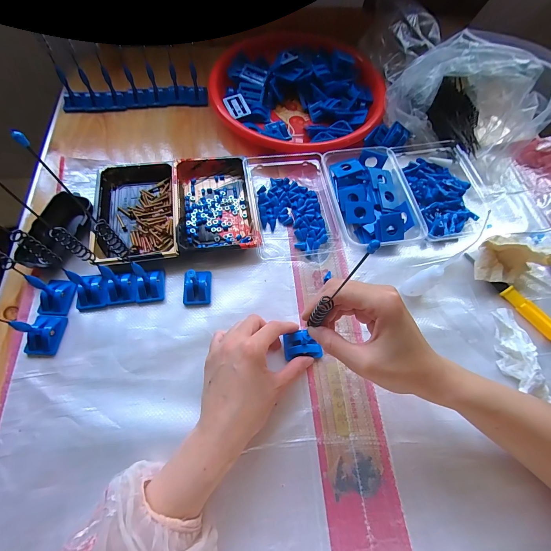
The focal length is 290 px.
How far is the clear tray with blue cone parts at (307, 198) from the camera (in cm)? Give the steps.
Endpoints: (291, 154), (291, 261)
Physical size ≈ 15.3 cm
Size in the image = 261 - 154 = 107 px
Distance = focal length * physical size / size in the image = 290 * 15.3 / 107 = 41.5 cm
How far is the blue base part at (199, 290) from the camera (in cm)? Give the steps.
Endpoints: (193, 270), (193, 306)
Physical size ≈ 4.4 cm
Size in the image = 306 - 270 = 36 px
Distance = focal length * physical size / size in the image = 290 * 4.4 / 36 = 35.4 cm
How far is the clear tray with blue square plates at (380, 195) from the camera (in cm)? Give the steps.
Endpoints: (356, 149), (390, 245)
Physical size ≈ 14.7 cm
Size in the image = sqrt((390 - 356)^2 + (245 - 149)^2) = 102 px
Distance = focal length * physical size / size in the image = 290 * 14.7 / 102 = 41.8 cm
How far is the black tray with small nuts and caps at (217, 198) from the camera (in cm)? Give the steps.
Endpoints: (217, 158), (217, 247)
Physical size ≈ 12.7 cm
Size in the image = 247 - 158 = 89 px
Distance = focal length * physical size / size in the image = 290 * 12.7 / 89 = 41.4 cm
